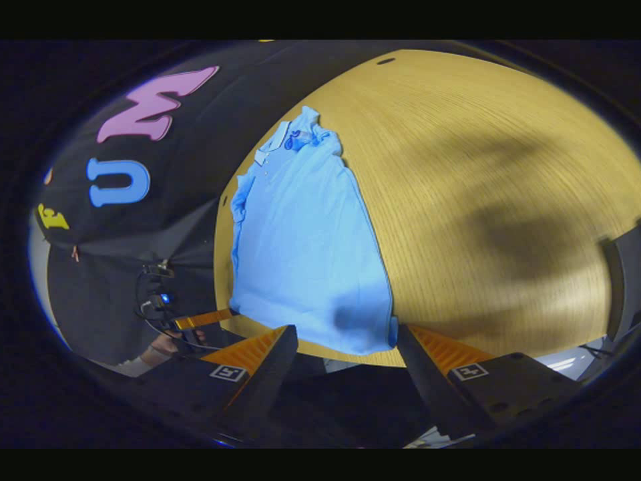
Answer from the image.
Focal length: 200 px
Between the surface at (463,288) and the surface at (290,292), the one lying at greater depth is the surface at (290,292).
Along the camera's viewing axis, the surface at (388,262) is 6.4 in out.
From the camera's viewpoint, the farther of the surface at (465,322) and the surface at (435,254) is the surface at (435,254).
The distance between the lens and the surface at (440,182) is 5.3 in.
From the lens, the surface at (504,267) is about 3.4 in away.
